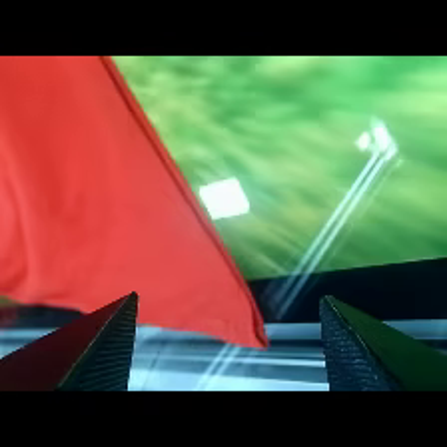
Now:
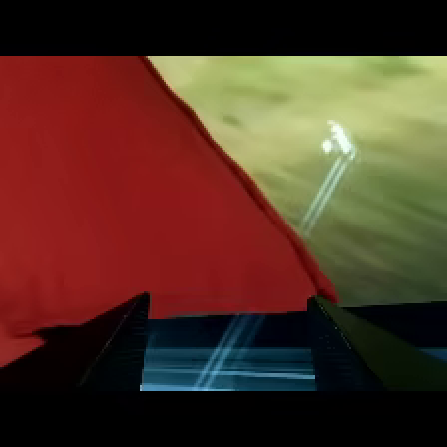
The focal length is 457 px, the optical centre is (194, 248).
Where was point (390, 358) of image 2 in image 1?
on the gripper
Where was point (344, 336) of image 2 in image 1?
on the gripper
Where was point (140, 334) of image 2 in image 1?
on the gripper
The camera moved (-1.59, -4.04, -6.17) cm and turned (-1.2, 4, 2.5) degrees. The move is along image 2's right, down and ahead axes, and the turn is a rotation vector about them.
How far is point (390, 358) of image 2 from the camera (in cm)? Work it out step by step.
Same point in image 1: it moves with the camera, so can't triangulate
Depth ≈ 11.1 cm
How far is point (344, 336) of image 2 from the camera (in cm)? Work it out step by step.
Same point in image 1: it moves with the camera, so can't triangulate
Depth ≈ 12.9 cm
